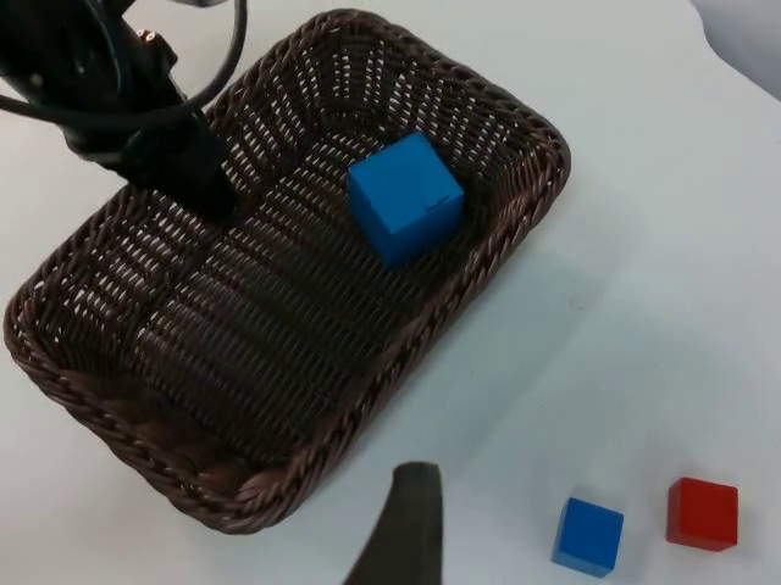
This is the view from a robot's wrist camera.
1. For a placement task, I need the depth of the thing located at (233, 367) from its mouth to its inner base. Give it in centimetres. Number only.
6.8
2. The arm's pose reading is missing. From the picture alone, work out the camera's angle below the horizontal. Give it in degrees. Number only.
62
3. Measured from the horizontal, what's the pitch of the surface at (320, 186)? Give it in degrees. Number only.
1
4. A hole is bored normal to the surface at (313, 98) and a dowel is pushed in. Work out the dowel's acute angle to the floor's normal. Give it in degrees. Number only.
78
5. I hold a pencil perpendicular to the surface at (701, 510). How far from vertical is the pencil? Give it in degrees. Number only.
6
